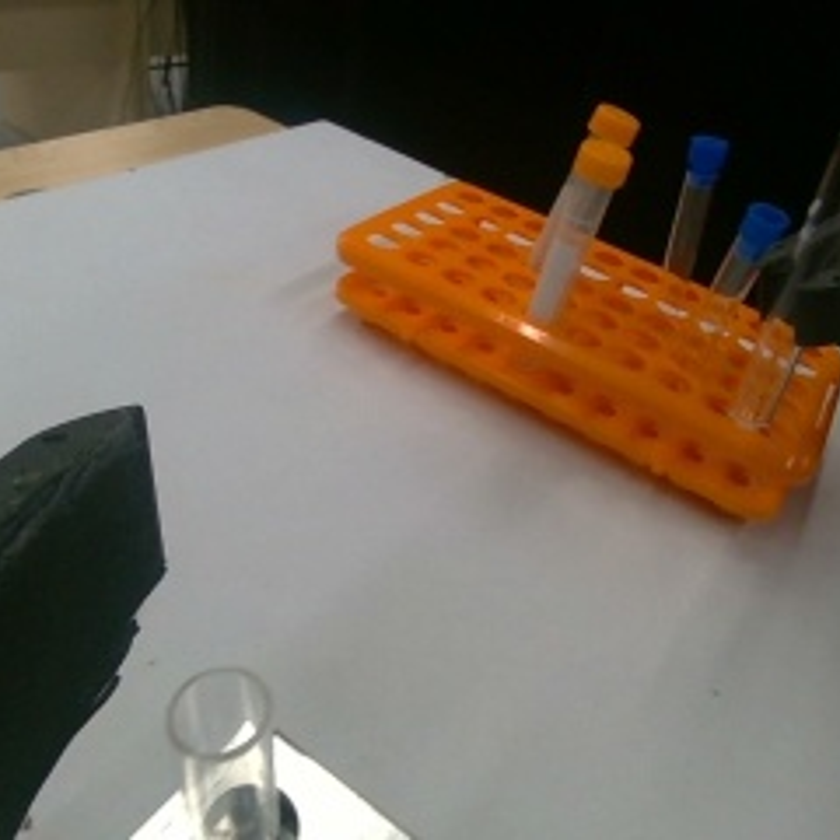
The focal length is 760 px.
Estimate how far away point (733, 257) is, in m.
0.303
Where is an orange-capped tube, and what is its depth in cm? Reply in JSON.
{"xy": [603, 162], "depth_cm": 29.5}
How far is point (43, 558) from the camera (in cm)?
6.9
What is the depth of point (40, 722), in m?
0.070
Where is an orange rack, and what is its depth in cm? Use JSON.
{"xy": [621, 372], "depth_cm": 32.8}
